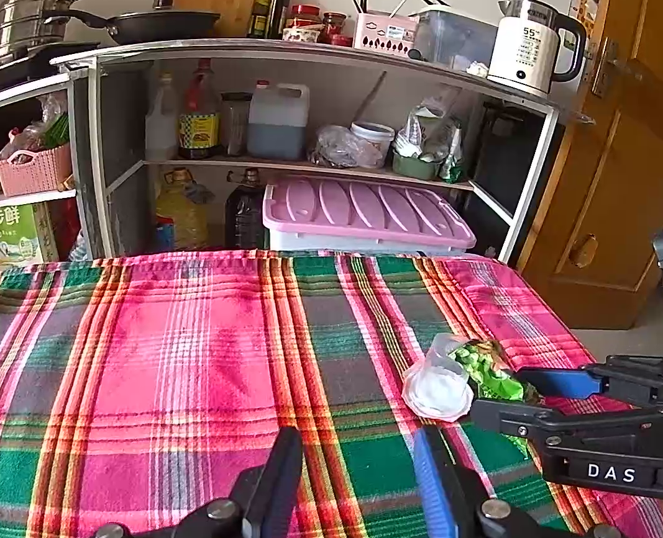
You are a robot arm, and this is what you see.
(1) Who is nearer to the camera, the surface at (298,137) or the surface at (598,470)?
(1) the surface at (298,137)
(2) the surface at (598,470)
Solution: 2
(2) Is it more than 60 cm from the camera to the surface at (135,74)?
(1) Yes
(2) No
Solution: 1
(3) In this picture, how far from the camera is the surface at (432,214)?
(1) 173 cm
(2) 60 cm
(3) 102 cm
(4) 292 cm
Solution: 3
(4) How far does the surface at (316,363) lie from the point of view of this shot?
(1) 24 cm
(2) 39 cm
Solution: 1
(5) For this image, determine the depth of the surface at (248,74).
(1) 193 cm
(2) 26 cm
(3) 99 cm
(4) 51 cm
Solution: 3
